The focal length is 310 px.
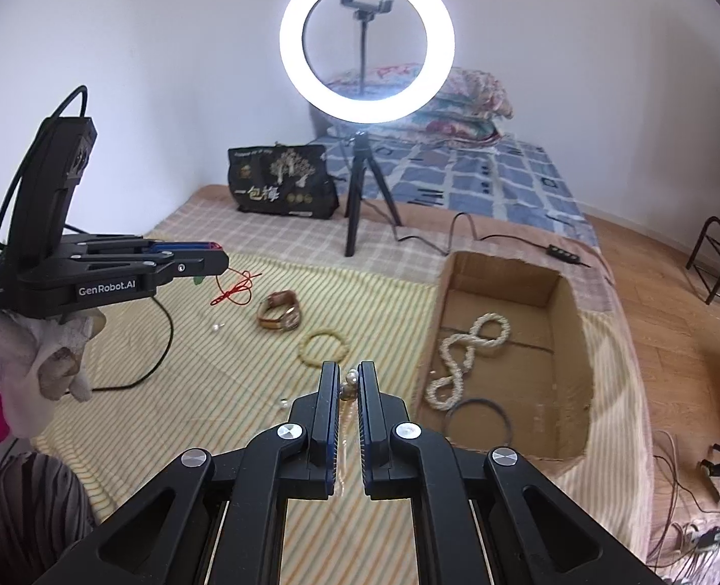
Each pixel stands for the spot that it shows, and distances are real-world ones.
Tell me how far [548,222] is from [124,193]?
969 millimetres

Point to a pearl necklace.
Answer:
[351,378]

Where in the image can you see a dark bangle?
(479, 417)

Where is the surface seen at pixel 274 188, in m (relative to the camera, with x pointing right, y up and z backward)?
(-0.170, 0.211, -0.588)

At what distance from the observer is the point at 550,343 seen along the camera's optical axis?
33.9 cm

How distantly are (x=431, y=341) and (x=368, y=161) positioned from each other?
12.72 inches

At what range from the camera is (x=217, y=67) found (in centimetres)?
62.2

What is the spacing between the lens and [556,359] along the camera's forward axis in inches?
12.49

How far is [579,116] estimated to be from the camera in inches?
42.92

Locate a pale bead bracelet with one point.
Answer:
(324, 349)

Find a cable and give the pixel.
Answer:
(172,330)

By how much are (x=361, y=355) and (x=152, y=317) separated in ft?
1.051

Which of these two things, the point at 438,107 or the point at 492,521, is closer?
the point at 492,521

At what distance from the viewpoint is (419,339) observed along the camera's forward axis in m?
0.366

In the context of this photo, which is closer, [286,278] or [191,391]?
[191,391]

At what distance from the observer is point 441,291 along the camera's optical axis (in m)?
0.347

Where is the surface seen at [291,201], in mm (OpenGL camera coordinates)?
(-136, 182, -593)

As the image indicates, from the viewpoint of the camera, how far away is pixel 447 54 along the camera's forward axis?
0.298 metres

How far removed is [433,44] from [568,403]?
0.445 meters

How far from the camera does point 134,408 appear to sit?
11.24 inches

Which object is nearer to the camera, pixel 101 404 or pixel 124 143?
pixel 101 404
